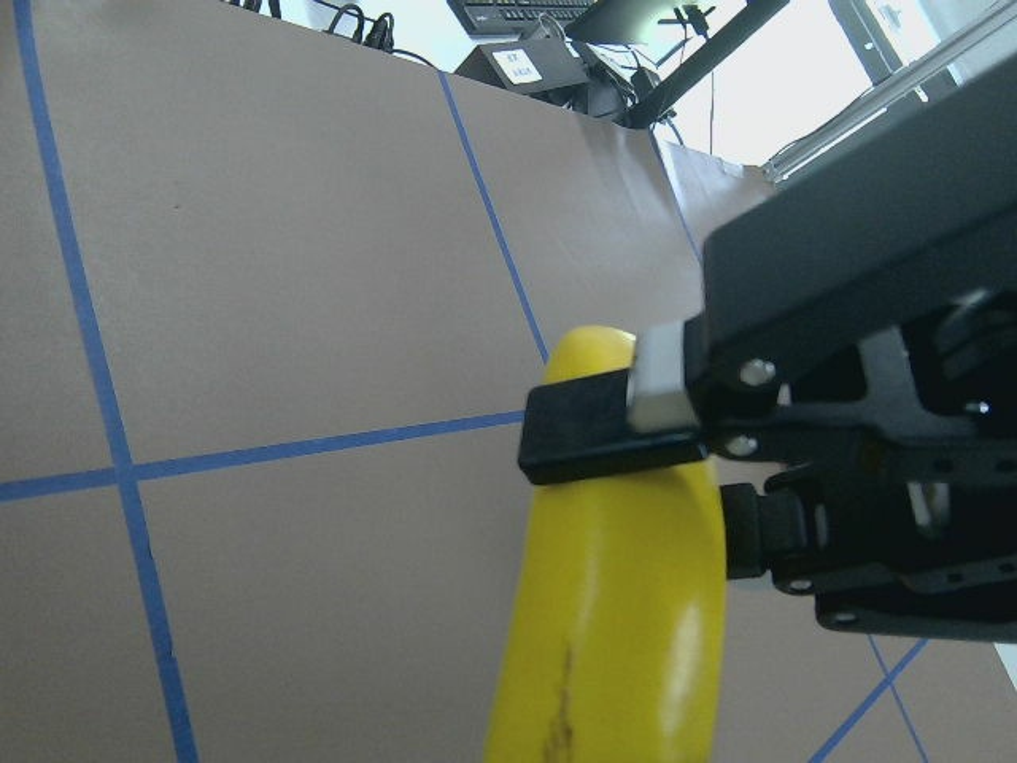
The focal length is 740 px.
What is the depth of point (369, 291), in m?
0.600
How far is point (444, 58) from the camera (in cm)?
100.4
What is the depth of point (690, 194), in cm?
109.9
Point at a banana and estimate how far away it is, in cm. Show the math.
Pixel: (615, 636)
Edges: (514, 612), (723, 612)
Apparent size = 723 - 514 = 209 px
True size ≈ 4.6 cm
Depth = focal length × true size / apparent size = 740 × 4.6 / 209 = 16.3 cm
